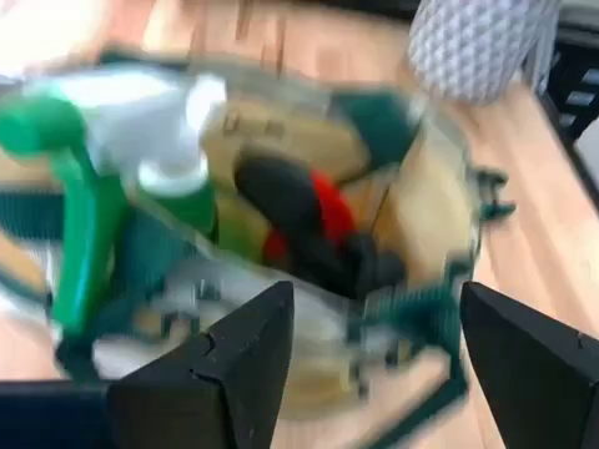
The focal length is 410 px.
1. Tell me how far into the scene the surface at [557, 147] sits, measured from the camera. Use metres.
0.430 metres
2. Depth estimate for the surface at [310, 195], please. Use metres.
0.174 metres
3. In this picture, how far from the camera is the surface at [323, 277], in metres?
0.172 metres
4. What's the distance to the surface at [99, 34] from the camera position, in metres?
0.419 metres
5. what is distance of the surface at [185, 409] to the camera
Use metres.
0.050 metres
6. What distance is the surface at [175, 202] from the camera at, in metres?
0.152 metres
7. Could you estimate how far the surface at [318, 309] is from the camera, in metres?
0.142 metres
